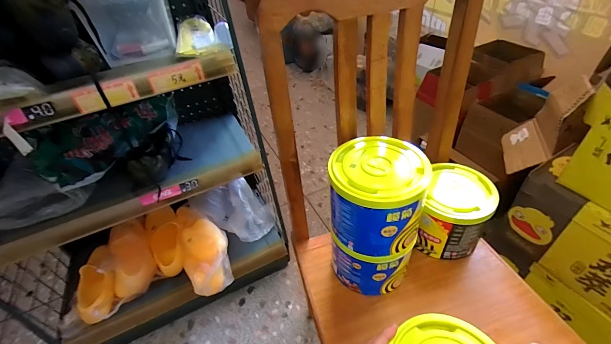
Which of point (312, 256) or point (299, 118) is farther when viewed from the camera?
point (299, 118)

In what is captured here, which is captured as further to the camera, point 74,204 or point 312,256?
point 74,204

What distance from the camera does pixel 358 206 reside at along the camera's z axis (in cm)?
38.5

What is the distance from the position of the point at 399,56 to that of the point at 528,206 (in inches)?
20.38

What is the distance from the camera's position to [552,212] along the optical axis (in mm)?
651

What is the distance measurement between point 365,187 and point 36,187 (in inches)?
29.07

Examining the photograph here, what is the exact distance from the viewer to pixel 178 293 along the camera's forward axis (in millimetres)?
828

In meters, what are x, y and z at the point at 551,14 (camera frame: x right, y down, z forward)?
(0.872, -0.559, 1.075)

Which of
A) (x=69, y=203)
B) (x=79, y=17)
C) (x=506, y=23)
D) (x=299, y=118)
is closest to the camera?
(x=79, y=17)

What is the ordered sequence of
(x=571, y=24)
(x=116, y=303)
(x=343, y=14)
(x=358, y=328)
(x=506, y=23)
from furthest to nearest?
(x=506, y=23) > (x=571, y=24) > (x=116, y=303) > (x=358, y=328) > (x=343, y=14)

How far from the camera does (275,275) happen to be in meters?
0.999

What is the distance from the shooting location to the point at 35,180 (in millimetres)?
679

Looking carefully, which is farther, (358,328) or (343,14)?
(358,328)

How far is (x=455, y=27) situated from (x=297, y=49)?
187.5cm

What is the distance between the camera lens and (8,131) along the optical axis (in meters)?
0.487

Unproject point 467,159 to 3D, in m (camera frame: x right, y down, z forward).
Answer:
(0.545, -0.043, 1.019)

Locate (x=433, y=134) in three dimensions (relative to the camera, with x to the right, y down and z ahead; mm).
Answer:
(237, -70, 561)

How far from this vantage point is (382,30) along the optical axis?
0.408 meters

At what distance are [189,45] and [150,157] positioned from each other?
254 millimetres

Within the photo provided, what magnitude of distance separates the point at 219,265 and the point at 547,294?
0.820m

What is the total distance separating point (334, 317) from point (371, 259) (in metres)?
0.126

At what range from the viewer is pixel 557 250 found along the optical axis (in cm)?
67.6

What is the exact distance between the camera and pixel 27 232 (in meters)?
0.620
